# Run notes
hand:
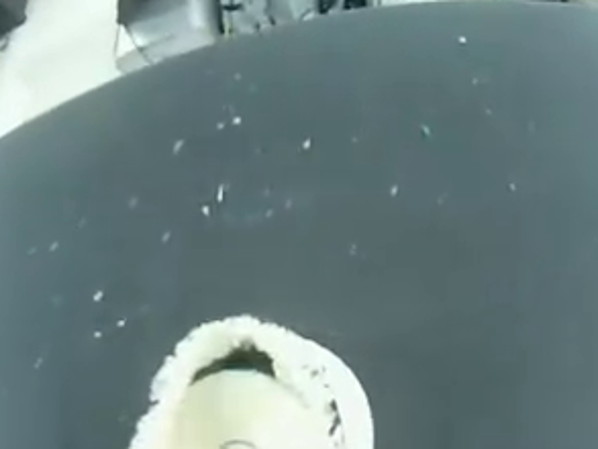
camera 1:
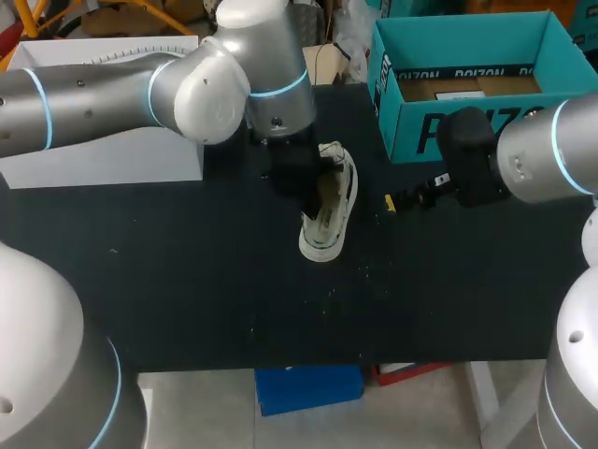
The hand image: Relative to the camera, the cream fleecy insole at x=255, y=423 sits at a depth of 11 centimetres.
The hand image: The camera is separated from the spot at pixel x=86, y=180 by 21 centimetres.
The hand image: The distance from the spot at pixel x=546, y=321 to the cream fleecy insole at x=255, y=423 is 12 centimetres.
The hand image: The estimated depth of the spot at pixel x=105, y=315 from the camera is 19 centimetres.
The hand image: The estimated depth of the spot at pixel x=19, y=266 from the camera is 21 centimetres.
